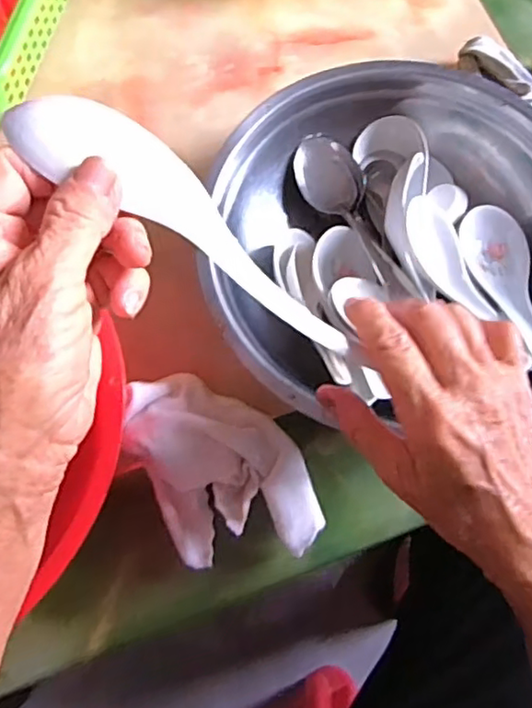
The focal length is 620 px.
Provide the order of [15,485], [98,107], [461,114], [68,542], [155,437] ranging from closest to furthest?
[15,485] < [98,107] < [68,542] < [155,437] < [461,114]

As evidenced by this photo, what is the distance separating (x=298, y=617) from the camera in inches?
34.27

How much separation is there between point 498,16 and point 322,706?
73.0 centimetres

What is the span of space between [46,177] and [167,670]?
0.77m

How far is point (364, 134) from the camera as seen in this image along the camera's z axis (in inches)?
17.57

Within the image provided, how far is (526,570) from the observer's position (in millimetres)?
269

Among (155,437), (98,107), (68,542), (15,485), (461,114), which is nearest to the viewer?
(15,485)

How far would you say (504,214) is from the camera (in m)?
0.41

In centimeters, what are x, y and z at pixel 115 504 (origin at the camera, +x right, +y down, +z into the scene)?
(-9.0, 8.9, 41.5)

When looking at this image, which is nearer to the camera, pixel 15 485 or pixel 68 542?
pixel 15 485

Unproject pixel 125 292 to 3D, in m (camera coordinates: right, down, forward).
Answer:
(-0.053, -0.027, 0.249)

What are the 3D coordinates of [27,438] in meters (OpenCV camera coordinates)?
(-0.074, 0.024, 0.211)

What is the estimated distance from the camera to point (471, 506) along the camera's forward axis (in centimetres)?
26.5

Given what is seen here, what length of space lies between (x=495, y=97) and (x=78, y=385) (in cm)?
35.1

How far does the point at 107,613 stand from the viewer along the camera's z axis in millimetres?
405

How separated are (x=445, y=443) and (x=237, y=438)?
0.16 meters

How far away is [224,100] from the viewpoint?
19.69 inches

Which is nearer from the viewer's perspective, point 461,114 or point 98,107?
point 98,107

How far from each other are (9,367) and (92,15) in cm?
44.2

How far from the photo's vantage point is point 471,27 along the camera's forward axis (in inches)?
19.42

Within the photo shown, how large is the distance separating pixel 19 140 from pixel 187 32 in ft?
1.13

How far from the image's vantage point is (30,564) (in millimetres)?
250
